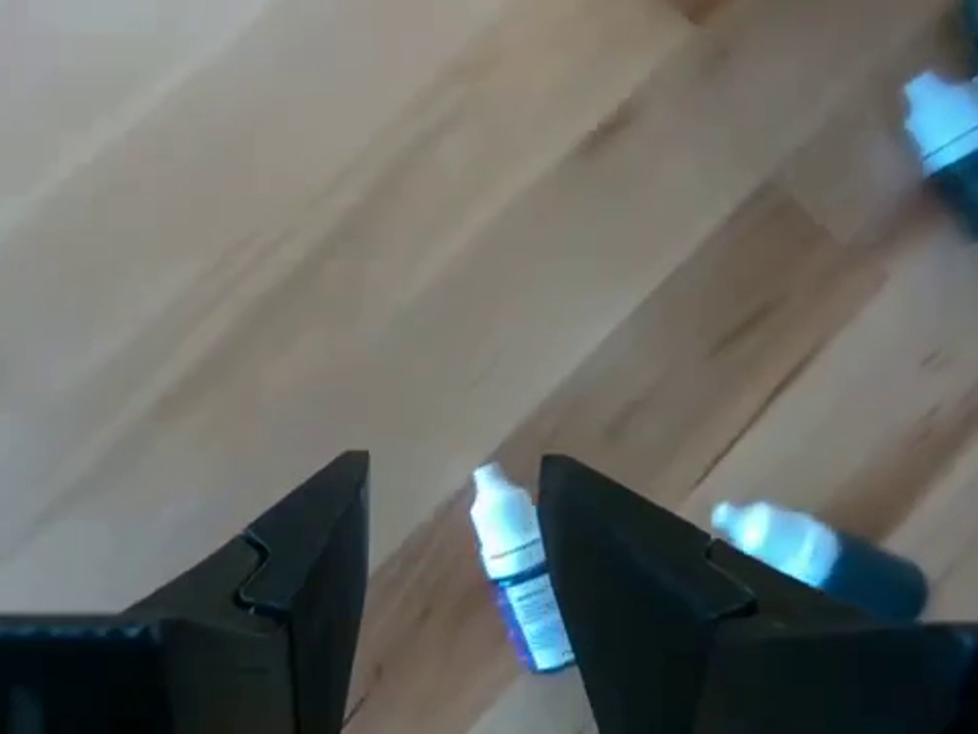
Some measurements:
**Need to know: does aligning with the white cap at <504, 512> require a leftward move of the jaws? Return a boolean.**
false

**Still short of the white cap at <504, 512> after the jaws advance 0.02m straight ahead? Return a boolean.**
true

